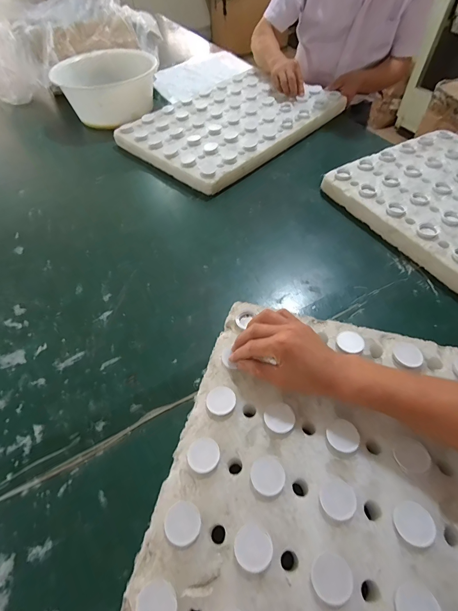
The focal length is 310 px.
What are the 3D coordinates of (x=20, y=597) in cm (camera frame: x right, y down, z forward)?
(-20.3, 28.4, 30.3)

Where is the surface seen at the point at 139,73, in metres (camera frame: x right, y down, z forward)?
(-0.265, -0.688, 0.926)

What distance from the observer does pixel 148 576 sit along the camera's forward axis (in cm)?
28.0

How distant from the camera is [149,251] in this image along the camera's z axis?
23.75 inches

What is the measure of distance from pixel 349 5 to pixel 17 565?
4.686 ft

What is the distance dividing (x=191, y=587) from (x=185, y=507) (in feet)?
0.197

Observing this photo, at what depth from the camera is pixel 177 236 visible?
620 millimetres

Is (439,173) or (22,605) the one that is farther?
(439,173)

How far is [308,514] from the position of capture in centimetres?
30.4

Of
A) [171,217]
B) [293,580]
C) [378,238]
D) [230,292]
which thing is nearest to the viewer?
[293,580]

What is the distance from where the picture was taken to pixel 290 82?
0.861m

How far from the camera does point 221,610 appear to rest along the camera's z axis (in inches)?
10.41

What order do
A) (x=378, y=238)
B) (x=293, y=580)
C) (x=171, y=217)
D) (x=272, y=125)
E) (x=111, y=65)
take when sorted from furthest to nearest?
(x=111, y=65) → (x=272, y=125) → (x=171, y=217) → (x=378, y=238) → (x=293, y=580)

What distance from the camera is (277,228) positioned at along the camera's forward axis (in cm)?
62.5

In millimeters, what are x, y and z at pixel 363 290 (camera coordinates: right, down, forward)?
(223, -25, 516)

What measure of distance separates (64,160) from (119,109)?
0.232m

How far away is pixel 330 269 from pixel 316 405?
27.1 cm

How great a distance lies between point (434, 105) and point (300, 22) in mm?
951

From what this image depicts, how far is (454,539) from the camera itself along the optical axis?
29.1 centimetres

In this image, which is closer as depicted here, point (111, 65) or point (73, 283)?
point (73, 283)

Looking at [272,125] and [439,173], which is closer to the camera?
[439,173]

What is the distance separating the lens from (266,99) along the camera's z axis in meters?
0.900

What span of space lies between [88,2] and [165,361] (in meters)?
1.295
